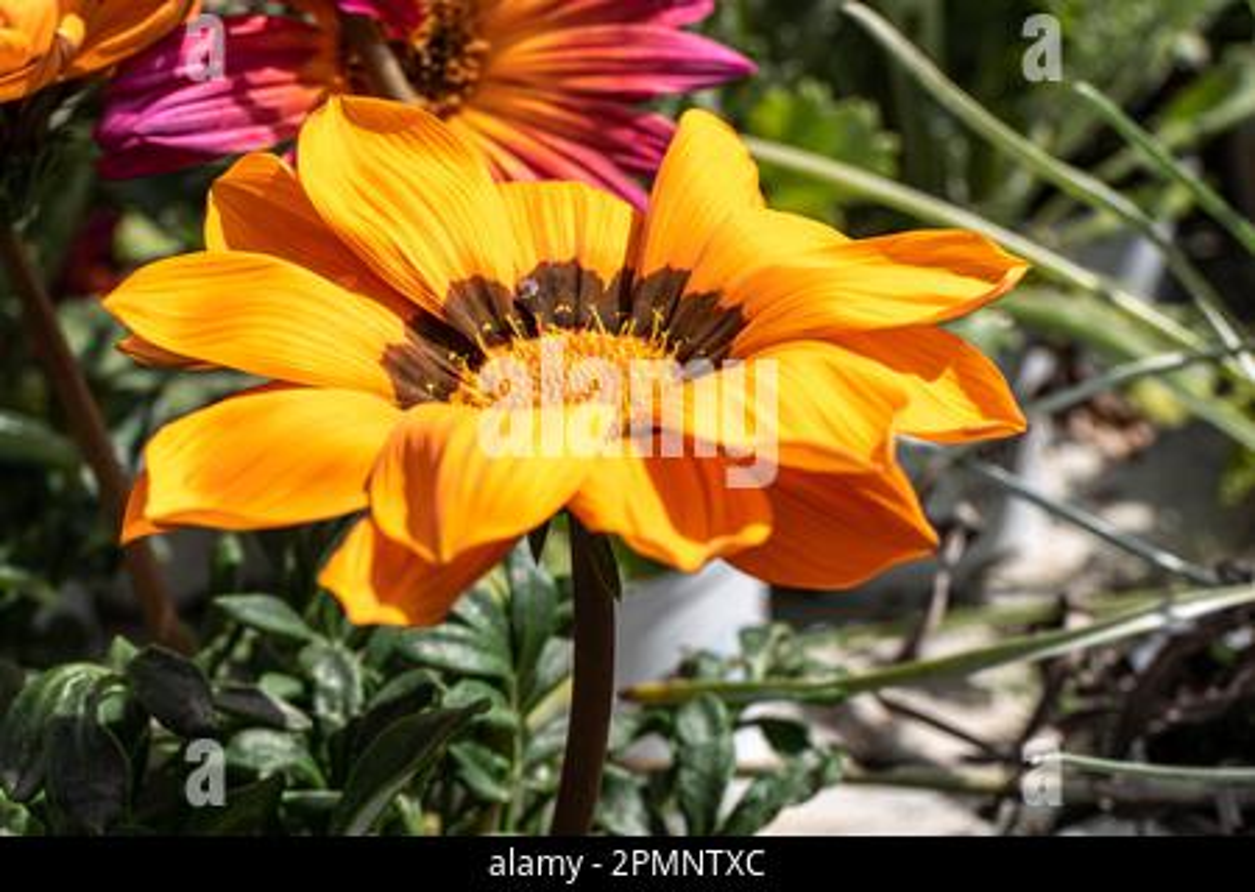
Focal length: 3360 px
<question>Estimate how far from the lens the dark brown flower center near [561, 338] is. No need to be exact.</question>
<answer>approx. 32 cm</answer>
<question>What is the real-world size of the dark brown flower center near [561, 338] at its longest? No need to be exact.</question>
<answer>approx. 3 cm</answer>
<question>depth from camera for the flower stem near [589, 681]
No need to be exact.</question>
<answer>approx. 31 cm</answer>
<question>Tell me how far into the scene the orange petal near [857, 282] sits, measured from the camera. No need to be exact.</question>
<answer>approx. 30 cm</answer>
